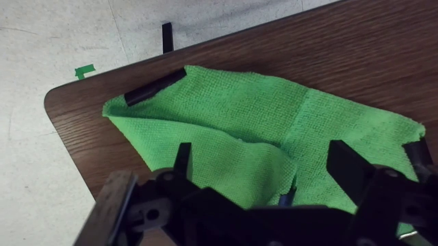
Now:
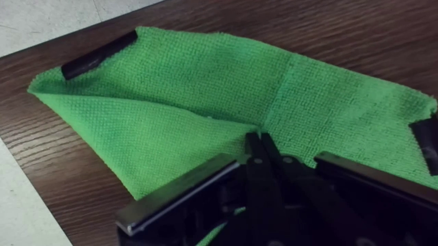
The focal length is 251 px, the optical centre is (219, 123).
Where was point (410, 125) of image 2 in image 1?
[403, 145]
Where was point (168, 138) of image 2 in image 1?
[205, 150]
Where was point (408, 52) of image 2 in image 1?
[403, 84]
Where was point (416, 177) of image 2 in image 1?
hidden
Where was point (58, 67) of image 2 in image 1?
[122, 95]
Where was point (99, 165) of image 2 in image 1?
[144, 170]
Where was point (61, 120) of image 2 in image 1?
[116, 133]
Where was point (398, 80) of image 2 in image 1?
[395, 106]
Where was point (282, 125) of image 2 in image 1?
[298, 141]
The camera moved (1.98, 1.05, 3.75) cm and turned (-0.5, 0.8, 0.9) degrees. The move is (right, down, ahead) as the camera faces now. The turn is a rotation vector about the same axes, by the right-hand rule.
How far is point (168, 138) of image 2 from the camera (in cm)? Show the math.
Match in image 1: (205, 150)
Lens distortion: small
With the camera's turn undone = (205, 150) rotated by (0.5, -0.8, -0.9) degrees = (202, 148)
Disparity in x = 202 - 168 = 34 px
Pixels from centre = 202 - 219 = -17 px
Depth = (focal length × move right - pixels from centre × move ahead) / disparity = (251 × 1.98 - (-17) × 3.75) / 34 = (496.98 - (-63.75)) / 34 = 560.73 / 34 = 16.5 cm
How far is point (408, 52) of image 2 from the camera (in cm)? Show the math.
Match in image 1: (403, 84)
Lens distortion: small
With the camera's turn undone = (403, 84) rotated by (0.5, -0.8, -0.9) degrees = (397, 79)
Disparity in y = 79 - 52 = 27 px
Pixels from centre = 79 - 123 = -44 px
Depth = (focal length × move down - pixels from centre × move ahead) / disparity = (251 × 1.05 - (-44) × 3.75) / 27 = (263.55 - (-165)) / 27 = 428.55 / 27 = 15.9 cm
